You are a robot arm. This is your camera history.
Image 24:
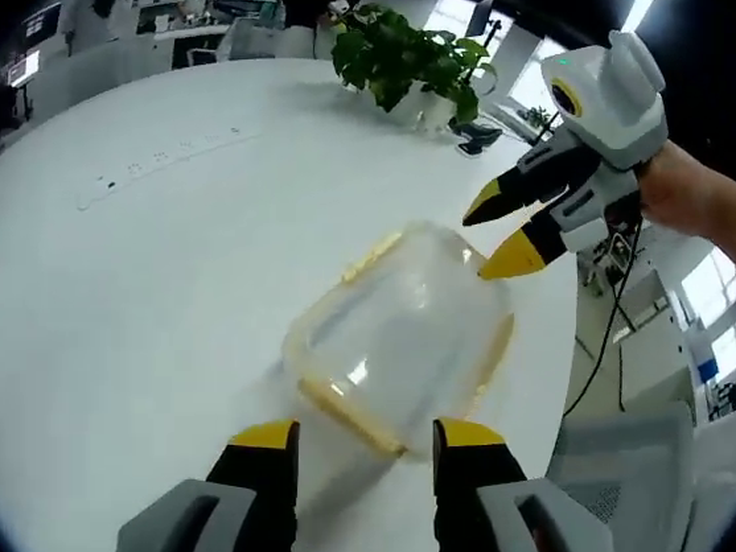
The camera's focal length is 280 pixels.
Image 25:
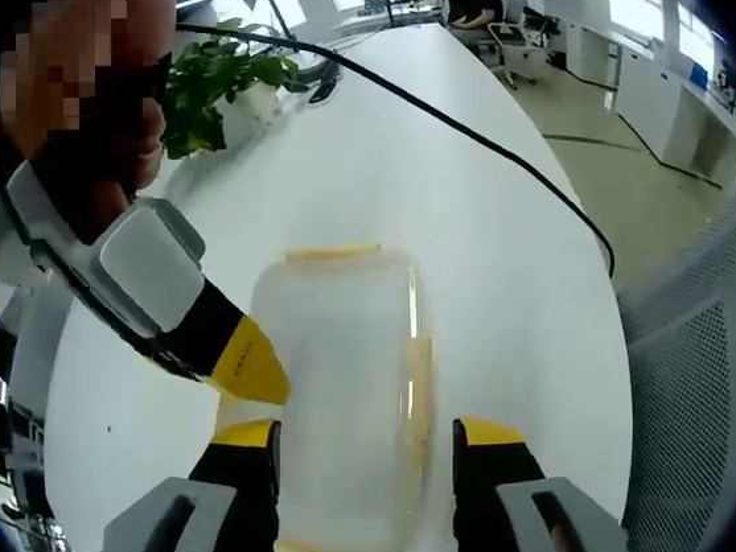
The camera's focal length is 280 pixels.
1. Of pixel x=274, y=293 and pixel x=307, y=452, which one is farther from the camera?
pixel x=274, y=293
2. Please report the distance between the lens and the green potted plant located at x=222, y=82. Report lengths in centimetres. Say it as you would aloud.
thirty-six centimetres
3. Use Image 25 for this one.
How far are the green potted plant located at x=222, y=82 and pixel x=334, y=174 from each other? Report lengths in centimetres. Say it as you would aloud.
thirty-one centimetres
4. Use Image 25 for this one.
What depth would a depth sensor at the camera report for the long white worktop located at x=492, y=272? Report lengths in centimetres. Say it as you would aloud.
twenty-one centimetres
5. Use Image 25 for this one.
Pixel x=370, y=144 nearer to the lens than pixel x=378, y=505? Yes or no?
no
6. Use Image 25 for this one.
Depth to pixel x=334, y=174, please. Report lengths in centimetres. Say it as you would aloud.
thirty-four centimetres
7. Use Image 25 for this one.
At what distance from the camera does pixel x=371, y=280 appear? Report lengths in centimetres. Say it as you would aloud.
twenty-four centimetres
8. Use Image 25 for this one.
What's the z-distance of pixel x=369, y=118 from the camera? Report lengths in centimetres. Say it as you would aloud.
forty-one centimetres
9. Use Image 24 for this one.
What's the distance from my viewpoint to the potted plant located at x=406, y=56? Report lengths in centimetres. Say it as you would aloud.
forty-two centimetres
